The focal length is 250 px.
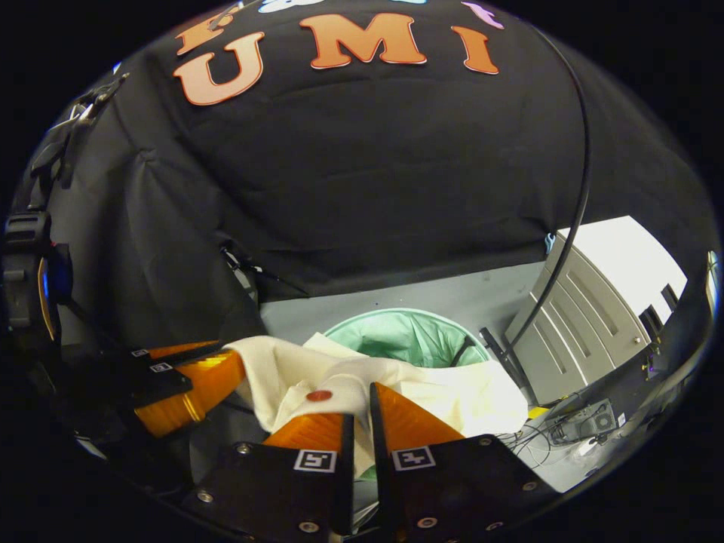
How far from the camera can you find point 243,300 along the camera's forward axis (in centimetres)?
96.1

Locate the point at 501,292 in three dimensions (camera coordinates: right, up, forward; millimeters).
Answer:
(658, -107, 998)

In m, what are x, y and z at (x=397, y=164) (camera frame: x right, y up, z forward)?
(0.117, 0.399, 0.711)

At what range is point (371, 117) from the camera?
589mm

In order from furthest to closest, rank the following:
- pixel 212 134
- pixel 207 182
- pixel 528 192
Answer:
pixel 528 192, pixel 207 182, pixel 212 134

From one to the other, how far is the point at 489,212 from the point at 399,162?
0.458 m

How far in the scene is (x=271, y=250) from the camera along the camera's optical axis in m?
0.893

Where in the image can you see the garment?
(457, 397)

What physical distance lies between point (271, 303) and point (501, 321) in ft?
3.591

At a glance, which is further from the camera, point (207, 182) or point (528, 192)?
point (528, 192)

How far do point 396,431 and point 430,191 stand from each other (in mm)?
849

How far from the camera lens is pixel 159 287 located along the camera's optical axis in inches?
27.35

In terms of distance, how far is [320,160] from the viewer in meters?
0.677

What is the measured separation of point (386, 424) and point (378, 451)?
0.023 metres

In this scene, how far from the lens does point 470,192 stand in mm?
807

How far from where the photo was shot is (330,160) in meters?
0.681

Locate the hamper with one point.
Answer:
(408, 335)

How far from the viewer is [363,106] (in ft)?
1.837
